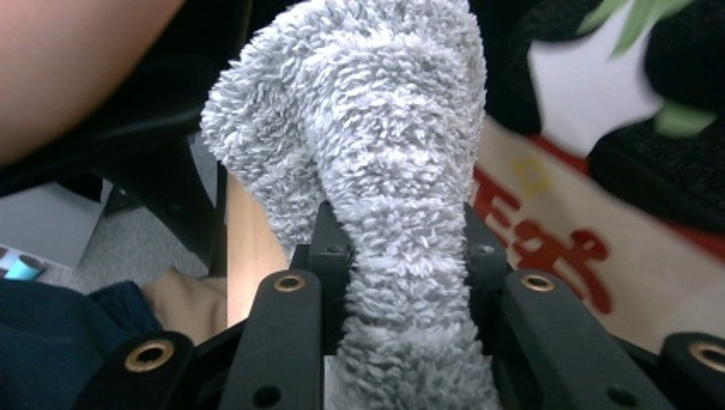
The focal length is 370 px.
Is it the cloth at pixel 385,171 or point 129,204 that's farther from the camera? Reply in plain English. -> Looking at the cloth at pixel 385,171 and point 129,204, the one further back is point 129,204.
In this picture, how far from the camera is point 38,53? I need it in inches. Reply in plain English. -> In this image, the depth of point 38,53 is roughly 9.6 inches.
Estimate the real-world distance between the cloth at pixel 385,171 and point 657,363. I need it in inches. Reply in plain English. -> The actual distance between the cloth at pixel 385,171 and point 657,363 is close to 2.4 inches.
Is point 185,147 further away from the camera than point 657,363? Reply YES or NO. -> YES
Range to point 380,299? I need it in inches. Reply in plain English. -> The camera sees point 380,299 at a depth of 3.1 inches.
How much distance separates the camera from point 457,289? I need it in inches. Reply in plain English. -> Point 457,289 has a depth from the camera of 3.1 inches.
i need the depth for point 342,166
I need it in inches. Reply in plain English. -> Along the camera's viewing axis, point 342,166 is 3.5 inches out.
